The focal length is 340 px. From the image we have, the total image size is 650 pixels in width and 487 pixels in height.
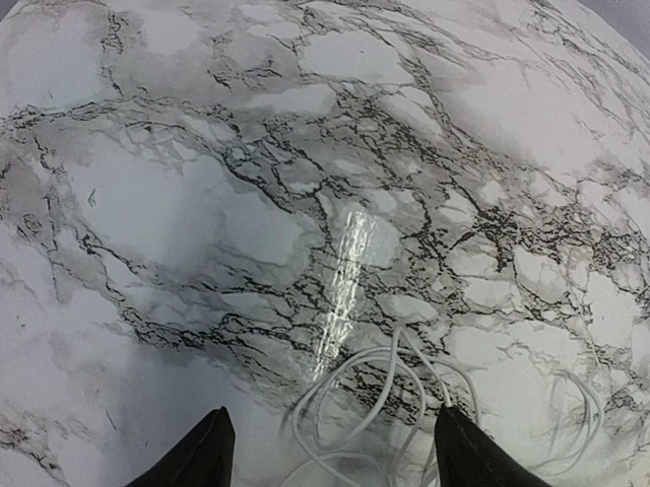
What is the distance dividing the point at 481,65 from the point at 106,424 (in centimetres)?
26.6

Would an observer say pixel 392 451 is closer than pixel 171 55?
Yes

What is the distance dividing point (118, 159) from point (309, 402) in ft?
0.424

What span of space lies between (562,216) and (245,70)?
0.183 metres

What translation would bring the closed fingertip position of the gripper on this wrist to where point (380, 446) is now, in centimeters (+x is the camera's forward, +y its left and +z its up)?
(2.8, -1.9, -2.5)

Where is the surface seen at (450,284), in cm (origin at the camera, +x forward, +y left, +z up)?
(14.0, -5.1, -1.5)

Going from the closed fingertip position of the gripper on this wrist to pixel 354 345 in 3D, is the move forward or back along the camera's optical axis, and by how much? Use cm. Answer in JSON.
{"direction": "forward", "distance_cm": 3.5}

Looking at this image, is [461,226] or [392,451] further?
[461,226]

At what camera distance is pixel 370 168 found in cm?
14.5

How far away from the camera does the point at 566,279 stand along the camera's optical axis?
0.500 ft

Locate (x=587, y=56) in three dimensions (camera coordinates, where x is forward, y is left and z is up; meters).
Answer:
(0.209, -0.225, 0.170)

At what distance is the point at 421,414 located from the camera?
0.415ft

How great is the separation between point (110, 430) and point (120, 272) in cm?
6.5

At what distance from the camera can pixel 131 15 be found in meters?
0.144

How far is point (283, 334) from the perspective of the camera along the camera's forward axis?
0.409 feet

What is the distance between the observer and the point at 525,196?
0.158 meters

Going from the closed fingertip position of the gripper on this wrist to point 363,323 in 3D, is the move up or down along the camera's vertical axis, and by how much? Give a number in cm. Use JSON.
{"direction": "up", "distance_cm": 2.5}

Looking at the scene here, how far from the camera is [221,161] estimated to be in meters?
0.135

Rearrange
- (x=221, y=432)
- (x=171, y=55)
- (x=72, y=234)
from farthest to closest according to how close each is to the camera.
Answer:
(x=171, y=55) > (x=72, y=234) > (x=221, y=432)

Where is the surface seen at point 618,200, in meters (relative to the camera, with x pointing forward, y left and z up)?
(0.175, -0.194, 0.034)

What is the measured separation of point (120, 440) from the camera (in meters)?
0.104

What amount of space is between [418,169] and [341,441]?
120mm

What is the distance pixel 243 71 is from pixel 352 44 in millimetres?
60

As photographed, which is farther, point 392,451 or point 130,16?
point 130,16

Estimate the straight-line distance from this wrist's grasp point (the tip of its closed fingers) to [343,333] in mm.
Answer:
42

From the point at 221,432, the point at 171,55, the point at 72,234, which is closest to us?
the point at 221,432

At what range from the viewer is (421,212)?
5.69 inches
